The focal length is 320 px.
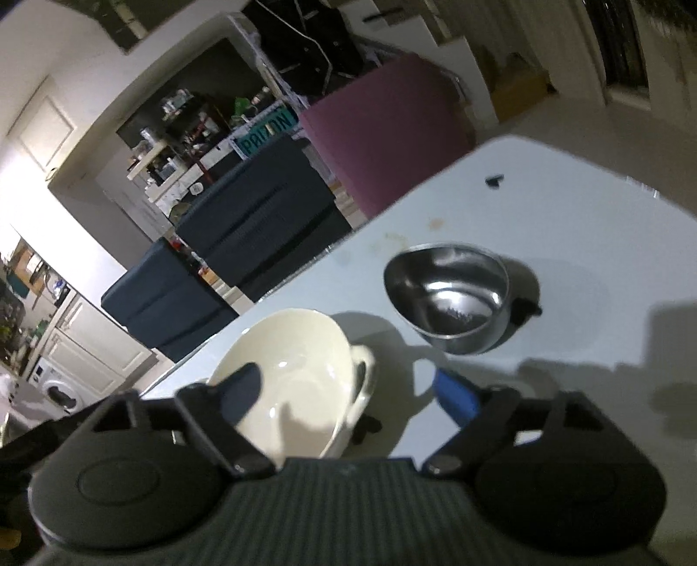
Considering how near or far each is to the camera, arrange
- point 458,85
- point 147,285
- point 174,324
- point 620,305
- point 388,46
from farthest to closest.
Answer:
point 458,85, point 388,46, point 174,324, point 147,285, point 620,305

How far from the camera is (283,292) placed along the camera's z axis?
0.432 metres

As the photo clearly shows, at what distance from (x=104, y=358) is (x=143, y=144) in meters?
1.624

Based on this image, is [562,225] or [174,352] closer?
[562,225]

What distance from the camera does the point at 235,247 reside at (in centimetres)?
79.3

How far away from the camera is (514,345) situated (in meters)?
0.225

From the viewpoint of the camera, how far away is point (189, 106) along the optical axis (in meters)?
1.426

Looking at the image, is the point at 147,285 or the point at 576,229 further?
the point at 147,285

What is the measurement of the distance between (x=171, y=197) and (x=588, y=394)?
78.94 inches

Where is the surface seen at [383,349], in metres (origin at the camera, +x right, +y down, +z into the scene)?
(0.031, 0.048, 0.290)

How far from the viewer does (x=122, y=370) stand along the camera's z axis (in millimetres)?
2071

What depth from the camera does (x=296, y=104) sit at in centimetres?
147.5

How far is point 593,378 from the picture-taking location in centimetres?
17.2

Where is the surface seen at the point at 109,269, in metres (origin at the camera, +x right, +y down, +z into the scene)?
(-1.493, -0.173, 1.614)

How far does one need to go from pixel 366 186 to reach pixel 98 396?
2.682m

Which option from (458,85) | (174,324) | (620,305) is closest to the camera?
(620,305)

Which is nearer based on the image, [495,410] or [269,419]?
[495,410]

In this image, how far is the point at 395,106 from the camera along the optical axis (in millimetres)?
1427

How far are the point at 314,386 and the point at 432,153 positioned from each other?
1.678 meters

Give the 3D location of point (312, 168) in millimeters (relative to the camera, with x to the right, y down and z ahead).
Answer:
(-92, -324, 767)

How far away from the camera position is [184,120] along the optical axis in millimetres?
1473

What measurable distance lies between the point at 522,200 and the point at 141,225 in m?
2.397

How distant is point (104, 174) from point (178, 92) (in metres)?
0.861
